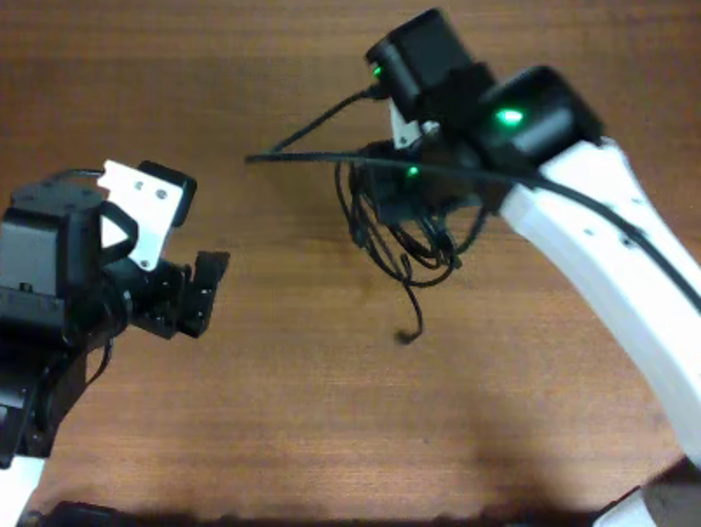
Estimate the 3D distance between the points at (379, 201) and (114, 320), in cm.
22.2
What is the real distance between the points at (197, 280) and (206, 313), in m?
0.027
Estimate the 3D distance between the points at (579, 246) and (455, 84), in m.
0.139
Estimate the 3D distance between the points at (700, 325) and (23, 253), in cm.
38.7
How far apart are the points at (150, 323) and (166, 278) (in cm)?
4.4
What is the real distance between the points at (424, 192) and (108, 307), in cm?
24.6
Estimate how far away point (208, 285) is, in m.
0.624
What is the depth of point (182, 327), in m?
0.637
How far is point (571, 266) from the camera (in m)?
0.469
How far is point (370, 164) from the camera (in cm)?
63.4
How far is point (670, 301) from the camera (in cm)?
42.7
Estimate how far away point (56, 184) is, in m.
0.530
